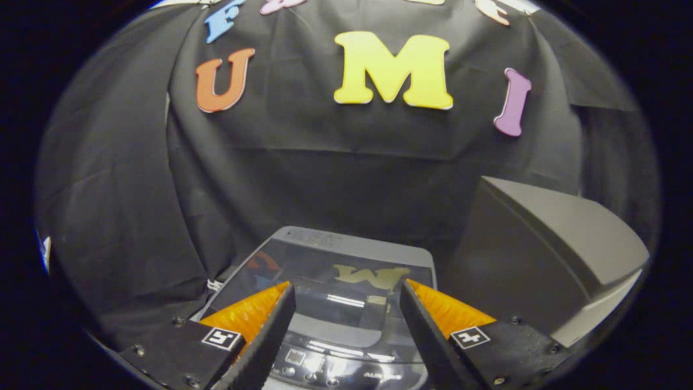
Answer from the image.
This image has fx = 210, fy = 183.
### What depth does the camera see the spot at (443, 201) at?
About 65.4 cm

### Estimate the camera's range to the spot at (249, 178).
About 78.1 cm

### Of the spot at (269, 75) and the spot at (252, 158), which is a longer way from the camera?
The spot at (252, 158)

